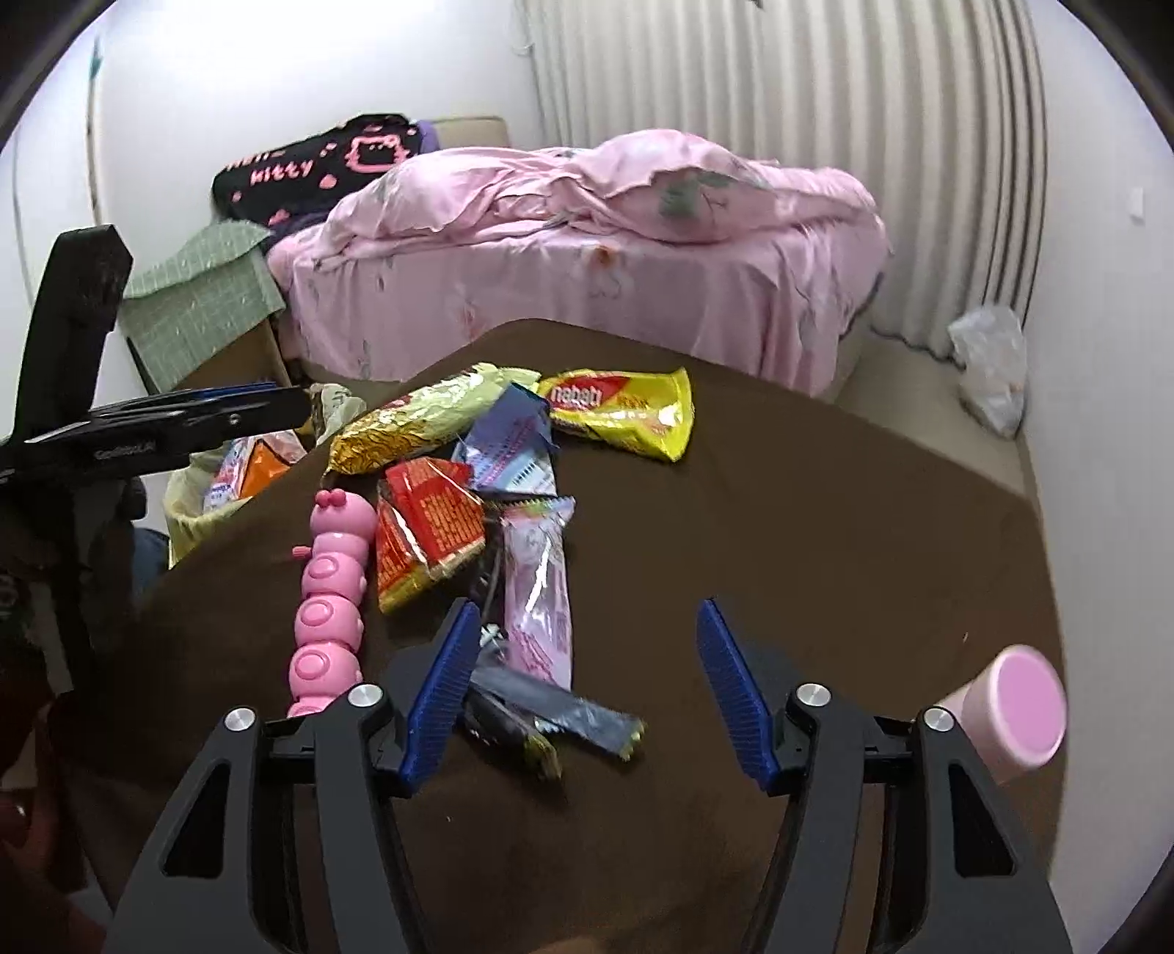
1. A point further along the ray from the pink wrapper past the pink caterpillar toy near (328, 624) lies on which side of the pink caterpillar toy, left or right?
left
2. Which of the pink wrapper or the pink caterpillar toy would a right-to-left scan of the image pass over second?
the pink caterpillar toy
